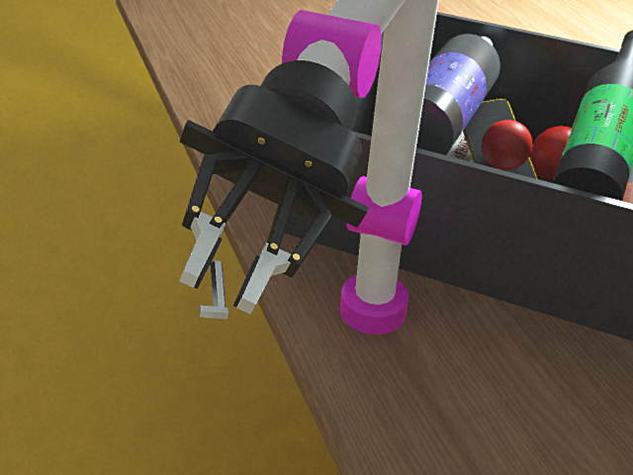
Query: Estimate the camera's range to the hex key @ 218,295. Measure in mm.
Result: Around 459 mm
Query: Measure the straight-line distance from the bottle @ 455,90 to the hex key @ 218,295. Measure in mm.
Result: Around 593 mm
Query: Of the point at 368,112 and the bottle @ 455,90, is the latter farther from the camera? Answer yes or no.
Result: No
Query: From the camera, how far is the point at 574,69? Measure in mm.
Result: Around 1177 mm
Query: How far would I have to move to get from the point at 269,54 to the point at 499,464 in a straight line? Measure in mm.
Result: Around 922 mm
